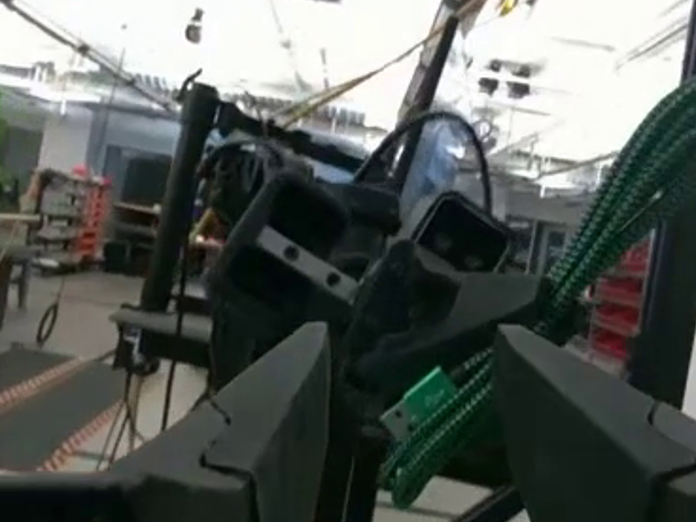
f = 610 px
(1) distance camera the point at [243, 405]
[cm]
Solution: Around 7.4 cm.
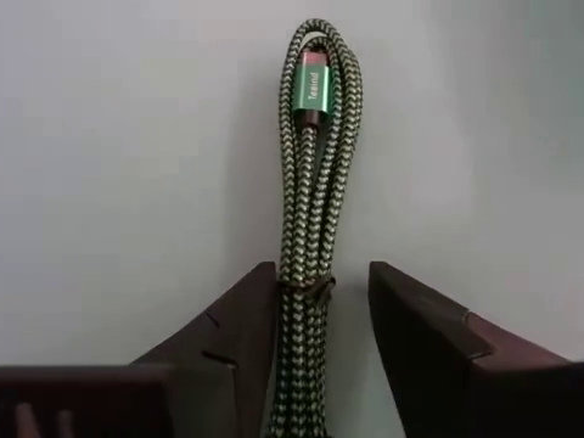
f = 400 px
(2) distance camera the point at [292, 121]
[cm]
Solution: Around 10.8 cm.
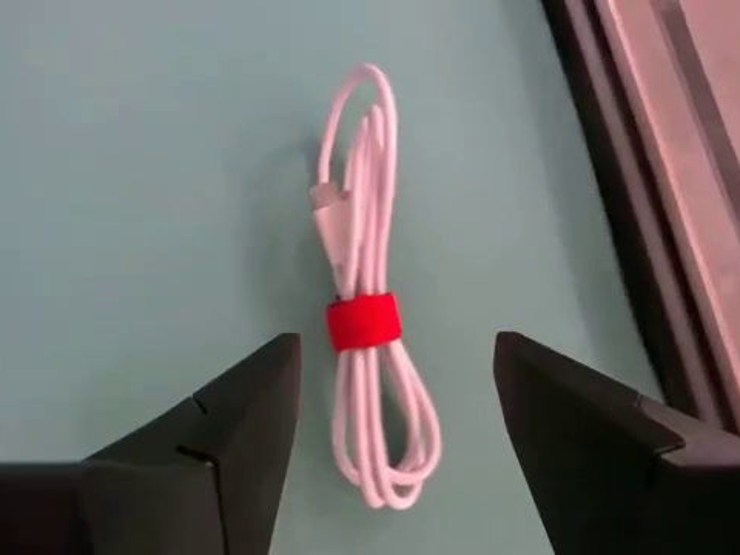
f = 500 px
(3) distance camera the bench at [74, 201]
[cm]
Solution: Around 13.7 cm.
